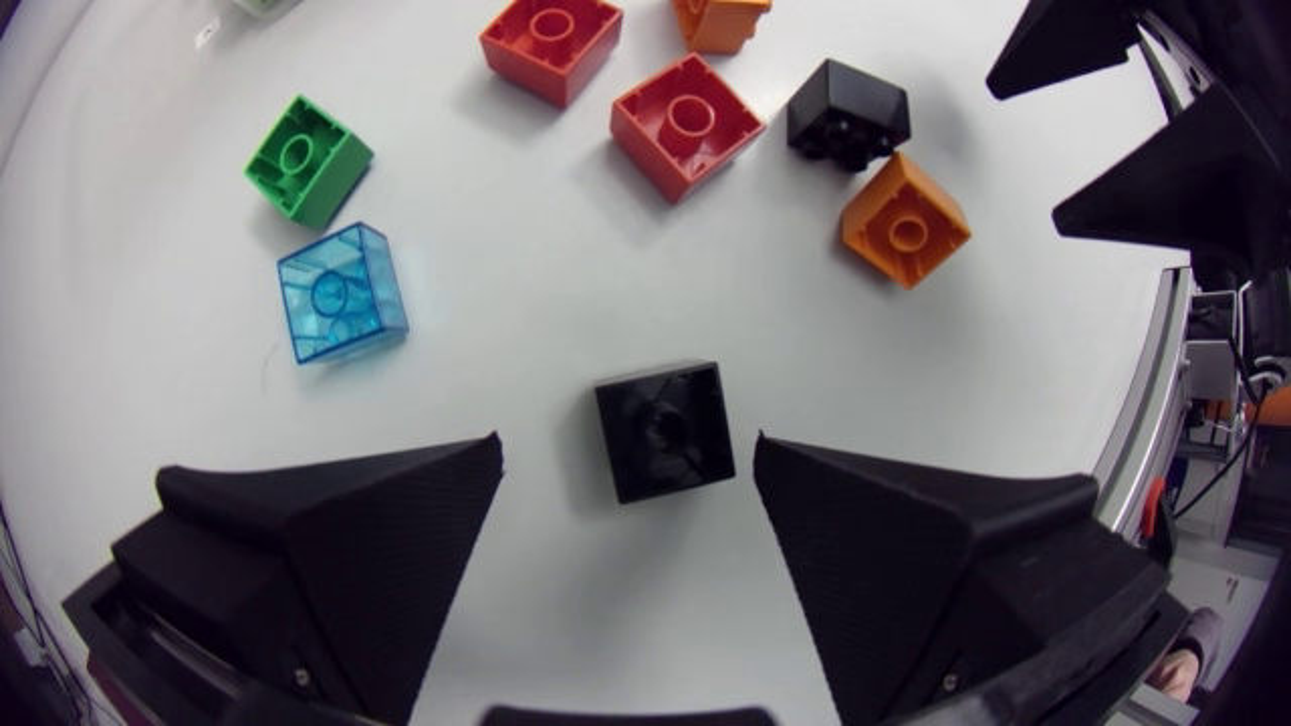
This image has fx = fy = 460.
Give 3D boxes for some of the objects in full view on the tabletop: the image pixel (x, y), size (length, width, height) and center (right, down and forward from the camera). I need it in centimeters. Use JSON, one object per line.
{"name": "translucent blue toy block", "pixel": [339, 293], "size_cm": [3.6, 3.4, 2.2], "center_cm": [-8.6, -1.7, 11.2]}
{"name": "black toy block", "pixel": [852, 117], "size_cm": [3.5, 2.7, 3.1], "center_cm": [6.5, -7.6, 12.5]}
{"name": "orange toy block", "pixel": [902, 222], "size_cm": [3.7, 2.5, 3.5], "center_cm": [8.2, -4.1, 12.7]}
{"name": "red toy block", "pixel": [680, 126], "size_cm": [3.8, 3.4, 2.2], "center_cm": [1.1, -6.9, 12.2]}

